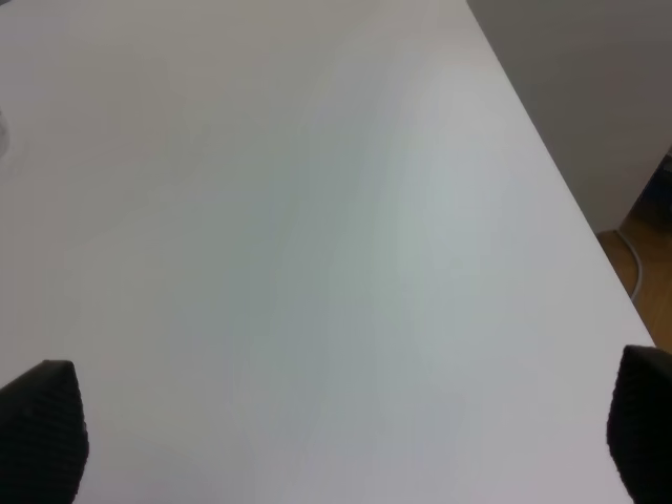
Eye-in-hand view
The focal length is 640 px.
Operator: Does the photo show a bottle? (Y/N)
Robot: N.
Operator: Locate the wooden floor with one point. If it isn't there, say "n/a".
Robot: (643, 247)
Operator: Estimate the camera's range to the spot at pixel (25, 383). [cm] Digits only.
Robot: 10.1
